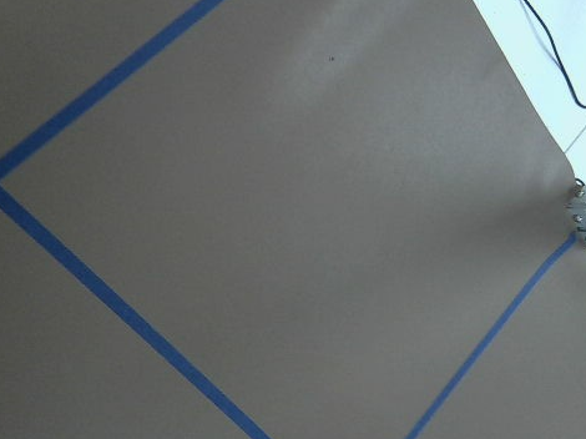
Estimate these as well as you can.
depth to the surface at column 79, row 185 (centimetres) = 39.0
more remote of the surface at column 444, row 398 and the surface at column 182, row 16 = surface at column 444, row 398
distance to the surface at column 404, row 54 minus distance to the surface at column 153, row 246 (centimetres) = 7.9
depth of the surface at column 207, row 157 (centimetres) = 42.6
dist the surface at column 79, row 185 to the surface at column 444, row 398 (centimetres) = 37.4
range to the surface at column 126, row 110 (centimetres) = 40.0
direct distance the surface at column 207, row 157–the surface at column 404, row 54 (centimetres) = 19.6
